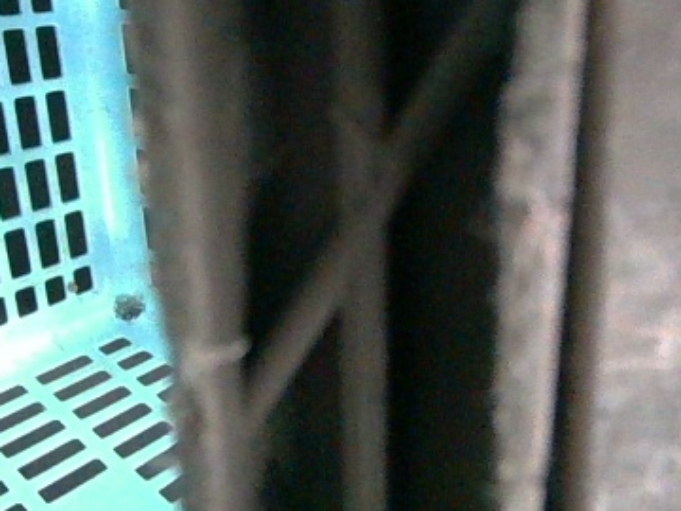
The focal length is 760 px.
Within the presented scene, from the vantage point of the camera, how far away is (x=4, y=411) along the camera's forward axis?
1.047ft

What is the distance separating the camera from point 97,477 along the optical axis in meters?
0.29

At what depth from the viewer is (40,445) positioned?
30.3cm

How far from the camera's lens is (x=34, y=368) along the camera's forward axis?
1.115ft

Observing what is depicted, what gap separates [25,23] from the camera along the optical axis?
300 mm

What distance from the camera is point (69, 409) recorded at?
12.63 inches

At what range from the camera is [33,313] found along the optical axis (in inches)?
13.41

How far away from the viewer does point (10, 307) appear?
33.2 centimetres

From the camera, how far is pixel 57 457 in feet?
0.98
